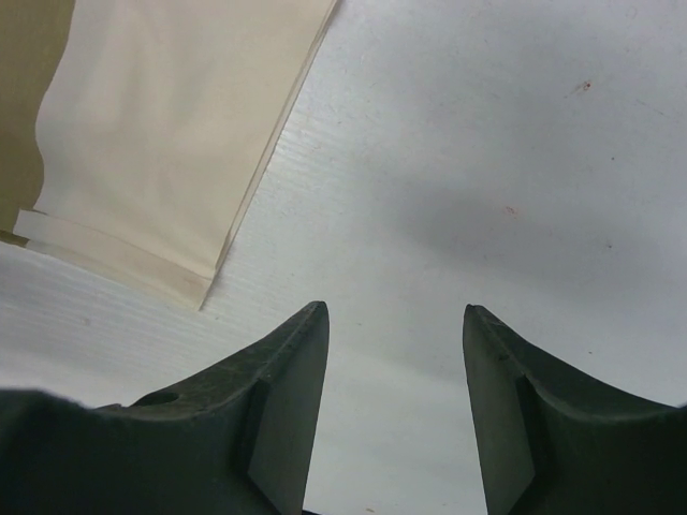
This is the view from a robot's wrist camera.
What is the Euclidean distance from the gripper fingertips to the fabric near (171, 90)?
Roughly 0.115m
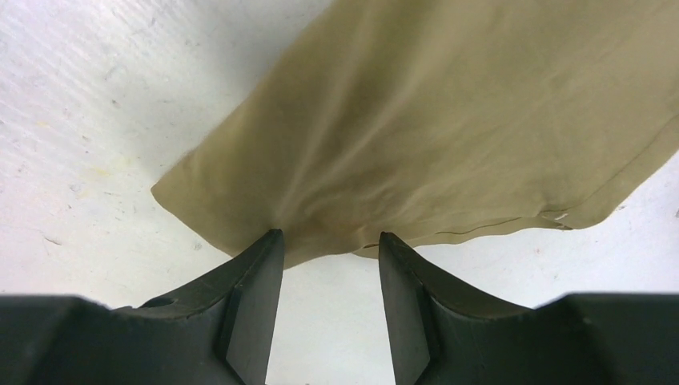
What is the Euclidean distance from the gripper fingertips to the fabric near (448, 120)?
Roughly 0.068m
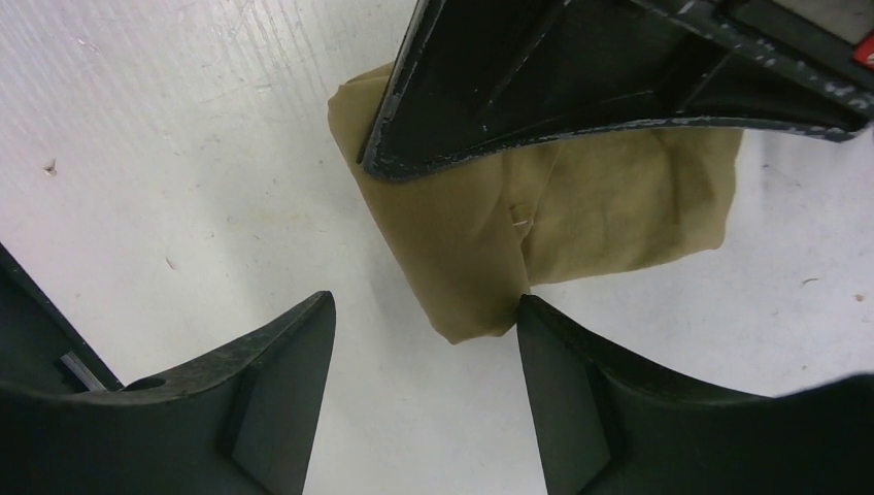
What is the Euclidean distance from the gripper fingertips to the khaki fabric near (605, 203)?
Roughly 0.076m
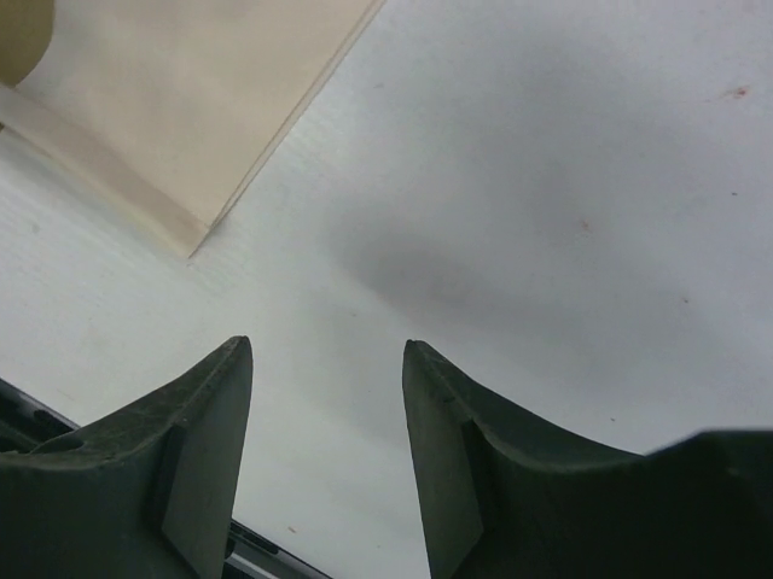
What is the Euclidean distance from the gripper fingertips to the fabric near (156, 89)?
Roughly 0.101m
